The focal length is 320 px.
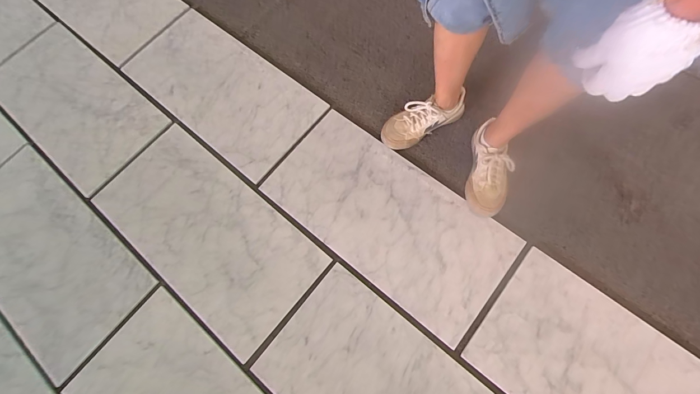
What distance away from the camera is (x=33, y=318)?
0.826m

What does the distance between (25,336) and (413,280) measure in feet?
3.195

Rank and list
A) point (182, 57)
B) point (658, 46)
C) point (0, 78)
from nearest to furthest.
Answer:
point (658, 46) → point (182, 57) → point (0, 78)

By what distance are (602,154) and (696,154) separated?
0.715ft

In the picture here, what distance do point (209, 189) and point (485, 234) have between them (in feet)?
2.367

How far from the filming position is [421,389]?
2.285 feet

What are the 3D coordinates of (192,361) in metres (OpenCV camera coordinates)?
(-0.367, 0.386, 0.758)

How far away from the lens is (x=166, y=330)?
78.6 cm

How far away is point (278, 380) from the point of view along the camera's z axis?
723 mm

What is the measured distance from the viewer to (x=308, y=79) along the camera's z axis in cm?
95.6

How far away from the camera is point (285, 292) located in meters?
0.780

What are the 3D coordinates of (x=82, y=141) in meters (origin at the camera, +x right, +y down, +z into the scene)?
(-0.800, -0.167, 0.971)

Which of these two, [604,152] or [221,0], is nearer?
[604,152]

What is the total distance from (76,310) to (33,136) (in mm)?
582

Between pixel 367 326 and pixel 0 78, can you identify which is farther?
pixel 0 78

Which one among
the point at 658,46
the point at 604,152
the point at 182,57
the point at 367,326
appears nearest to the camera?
the point at 658,46

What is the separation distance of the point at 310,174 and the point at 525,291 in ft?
1.902

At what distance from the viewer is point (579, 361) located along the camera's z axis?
69.0 centimetres

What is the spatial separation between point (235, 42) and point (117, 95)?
391 millimetres

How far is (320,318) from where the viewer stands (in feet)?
2.462

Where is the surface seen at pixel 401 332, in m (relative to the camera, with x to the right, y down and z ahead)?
(0.117, 0.306, 0.731)

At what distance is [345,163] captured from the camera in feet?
2.843

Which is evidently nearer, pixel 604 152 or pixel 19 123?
pixel 604 152
